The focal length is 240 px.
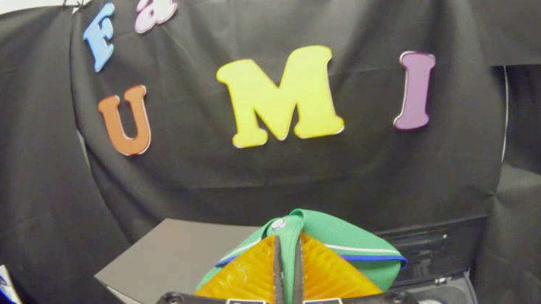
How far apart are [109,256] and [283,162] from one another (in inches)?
40.81

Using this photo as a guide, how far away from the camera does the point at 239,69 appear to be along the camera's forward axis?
711mm

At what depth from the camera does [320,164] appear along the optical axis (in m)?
0.80

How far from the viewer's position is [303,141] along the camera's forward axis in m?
0.77

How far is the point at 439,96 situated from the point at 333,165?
0.47 m

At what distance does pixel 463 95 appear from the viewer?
0.59 meters

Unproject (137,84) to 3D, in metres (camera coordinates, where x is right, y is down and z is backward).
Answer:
(-0.538, -0.307, -0.819)

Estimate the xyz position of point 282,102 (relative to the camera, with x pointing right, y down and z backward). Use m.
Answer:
(0.035, -0.175, -0.723)

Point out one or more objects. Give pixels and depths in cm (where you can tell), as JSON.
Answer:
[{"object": "washing machine", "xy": [444, 286], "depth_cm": 40.5}, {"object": "flat grey panel", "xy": [167, 257], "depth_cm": 44.5}, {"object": "green garment", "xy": [355, 241]}]

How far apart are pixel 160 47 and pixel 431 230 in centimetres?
104.6

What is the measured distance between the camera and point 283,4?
622 mm

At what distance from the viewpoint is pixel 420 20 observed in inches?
21.76

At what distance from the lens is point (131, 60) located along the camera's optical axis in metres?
0.79

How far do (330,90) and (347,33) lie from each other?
8.62 inches

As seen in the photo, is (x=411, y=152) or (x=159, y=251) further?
(x=411, y=152)

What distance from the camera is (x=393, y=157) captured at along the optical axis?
2.493 ft

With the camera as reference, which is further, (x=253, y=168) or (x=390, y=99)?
(x=253, y=168)

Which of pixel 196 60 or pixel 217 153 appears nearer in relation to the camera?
pixel 196 60
